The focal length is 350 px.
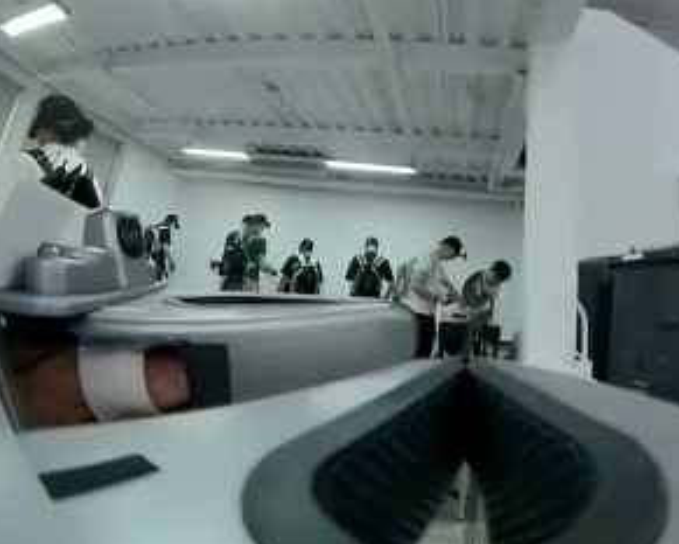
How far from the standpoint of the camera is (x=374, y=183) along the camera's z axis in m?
4.492

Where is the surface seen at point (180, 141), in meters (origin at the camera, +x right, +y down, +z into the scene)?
(-2.316, -1.695, 4.892)

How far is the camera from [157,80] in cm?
365.7

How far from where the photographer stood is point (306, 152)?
15.258 ft

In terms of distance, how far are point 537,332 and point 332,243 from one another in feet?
11.017

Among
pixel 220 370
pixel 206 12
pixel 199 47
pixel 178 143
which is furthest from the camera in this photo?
pixel 178 143

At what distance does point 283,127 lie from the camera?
4.338m

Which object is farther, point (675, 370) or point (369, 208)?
point (369, 208)

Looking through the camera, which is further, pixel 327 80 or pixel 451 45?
pixel 327 80

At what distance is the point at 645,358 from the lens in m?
1.098

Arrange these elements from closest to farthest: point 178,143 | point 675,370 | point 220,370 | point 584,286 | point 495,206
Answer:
point 220,370 → point 675,370 → point 584,286 → point 495,206 → point 178,143

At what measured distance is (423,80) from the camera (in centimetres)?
270.0

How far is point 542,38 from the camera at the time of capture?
59.80 inches

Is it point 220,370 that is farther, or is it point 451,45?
point 451,45

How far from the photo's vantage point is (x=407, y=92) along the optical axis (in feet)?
9.669

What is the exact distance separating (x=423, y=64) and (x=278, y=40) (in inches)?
48.50

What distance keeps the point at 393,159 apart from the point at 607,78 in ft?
8.529

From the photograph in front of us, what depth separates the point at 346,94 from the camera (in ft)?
10.717

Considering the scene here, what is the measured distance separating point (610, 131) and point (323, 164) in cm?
353.6

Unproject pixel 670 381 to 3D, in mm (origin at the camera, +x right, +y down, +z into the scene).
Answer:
(1194, 517, 963)

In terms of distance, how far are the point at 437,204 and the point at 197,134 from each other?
132.79 inches

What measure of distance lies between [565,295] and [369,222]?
3231 millimetres

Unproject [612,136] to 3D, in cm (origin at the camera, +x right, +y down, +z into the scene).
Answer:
(202.8, -97.9, 195.9)
